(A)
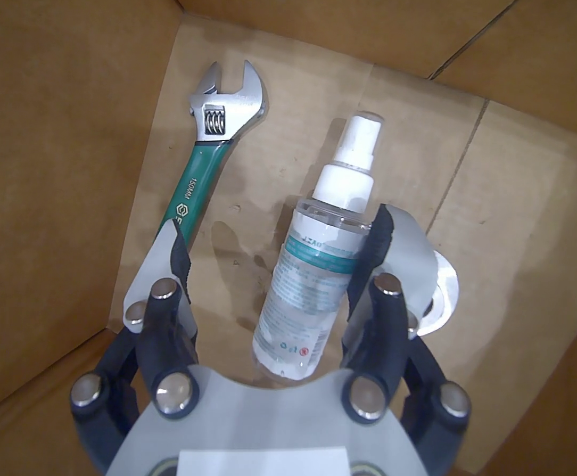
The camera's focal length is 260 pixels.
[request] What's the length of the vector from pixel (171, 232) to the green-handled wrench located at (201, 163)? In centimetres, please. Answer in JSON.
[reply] {"value_cm": 5}
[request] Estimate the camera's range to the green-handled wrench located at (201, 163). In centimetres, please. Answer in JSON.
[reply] {"value_cm": 14}
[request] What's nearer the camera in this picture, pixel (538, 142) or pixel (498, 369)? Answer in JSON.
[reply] {"value": "pixel (538, 142)"}
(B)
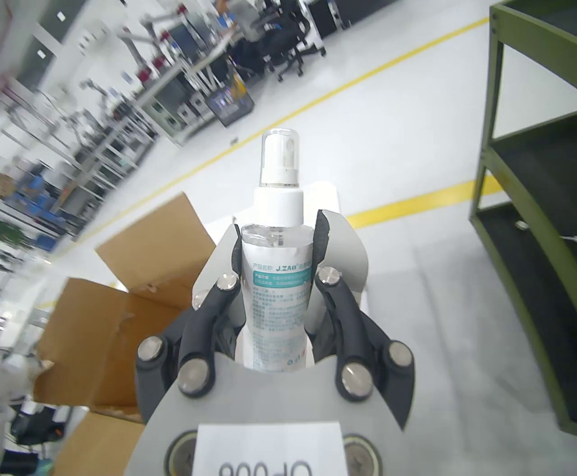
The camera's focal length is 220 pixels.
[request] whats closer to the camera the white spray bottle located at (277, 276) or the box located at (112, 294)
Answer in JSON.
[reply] {"value": "white spray bottle"}
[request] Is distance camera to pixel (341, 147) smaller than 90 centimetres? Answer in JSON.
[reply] {"value": false}
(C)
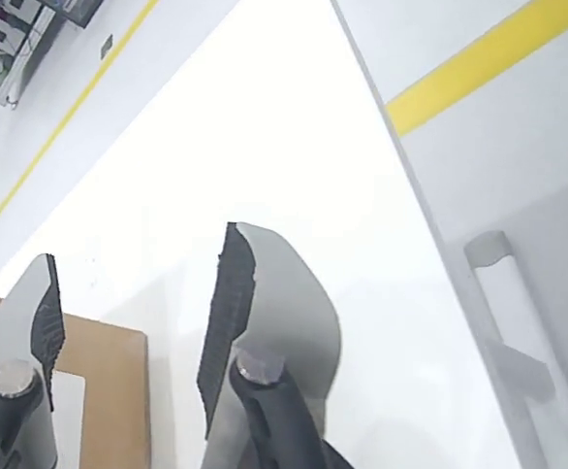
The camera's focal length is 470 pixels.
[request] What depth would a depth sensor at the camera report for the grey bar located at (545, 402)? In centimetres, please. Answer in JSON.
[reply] {"value_cm": 76}
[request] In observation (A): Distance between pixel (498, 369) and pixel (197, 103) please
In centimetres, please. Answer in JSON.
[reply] {"value_cm": 24}
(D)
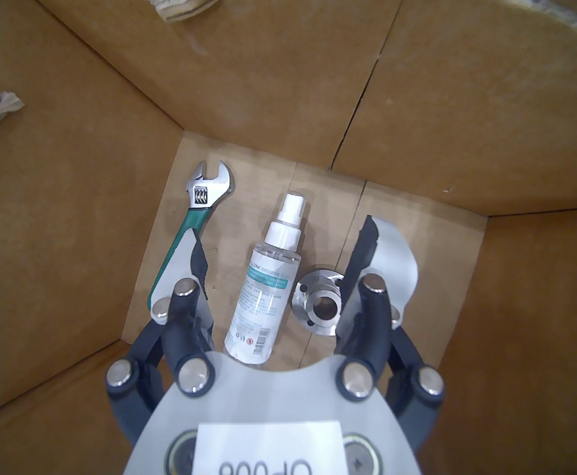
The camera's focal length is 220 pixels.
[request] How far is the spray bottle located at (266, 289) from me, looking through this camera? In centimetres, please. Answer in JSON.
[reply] {"value_cm": 16}
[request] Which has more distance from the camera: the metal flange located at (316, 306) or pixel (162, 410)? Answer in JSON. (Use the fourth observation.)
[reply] {"value": "metal flange located at (316, 306)"}
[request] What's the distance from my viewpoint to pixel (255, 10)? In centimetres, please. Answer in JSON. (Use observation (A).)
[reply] {"value_cm": 11}
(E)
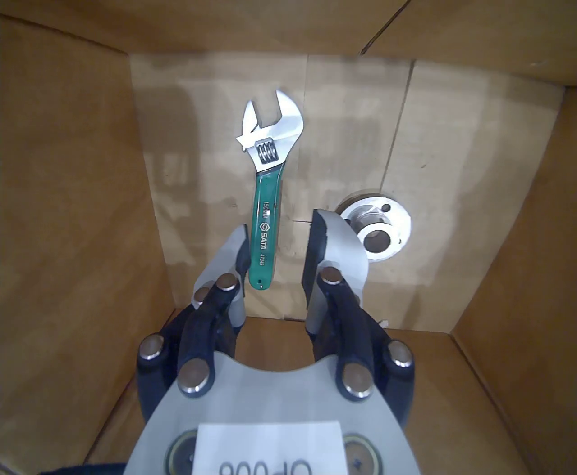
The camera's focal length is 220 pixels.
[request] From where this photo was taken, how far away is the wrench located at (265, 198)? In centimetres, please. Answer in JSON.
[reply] {"value_cm": 15}
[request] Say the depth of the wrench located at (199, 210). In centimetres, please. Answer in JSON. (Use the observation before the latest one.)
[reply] {"value_cm": 19}
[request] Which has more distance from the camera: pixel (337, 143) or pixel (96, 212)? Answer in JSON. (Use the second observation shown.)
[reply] {"value": "pixel (96, 212)"}
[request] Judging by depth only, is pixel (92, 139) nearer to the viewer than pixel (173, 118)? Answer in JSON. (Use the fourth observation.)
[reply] {"value": true}
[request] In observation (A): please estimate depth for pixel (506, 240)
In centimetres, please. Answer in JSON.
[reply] {"value_cm": 14}
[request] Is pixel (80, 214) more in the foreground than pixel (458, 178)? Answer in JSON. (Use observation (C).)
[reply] {"value": true}
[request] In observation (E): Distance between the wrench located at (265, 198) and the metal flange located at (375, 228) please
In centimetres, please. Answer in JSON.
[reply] {"value_cm": 8}
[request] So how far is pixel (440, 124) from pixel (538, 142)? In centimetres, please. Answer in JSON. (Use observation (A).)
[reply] {"value_cm": 5}
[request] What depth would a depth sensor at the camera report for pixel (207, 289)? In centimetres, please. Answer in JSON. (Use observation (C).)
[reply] {"value_cm": 38}
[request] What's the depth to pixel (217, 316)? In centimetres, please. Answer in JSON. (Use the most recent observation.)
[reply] {"value_cm": 8}
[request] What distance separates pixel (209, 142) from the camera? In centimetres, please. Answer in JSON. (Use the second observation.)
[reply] {"value_cm": 290}
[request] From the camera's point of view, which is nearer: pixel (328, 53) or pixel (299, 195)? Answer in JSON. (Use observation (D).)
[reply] {"value": "pixel (328, 53)"}
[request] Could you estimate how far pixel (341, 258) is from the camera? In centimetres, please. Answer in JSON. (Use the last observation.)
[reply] {"value_cm": 10}
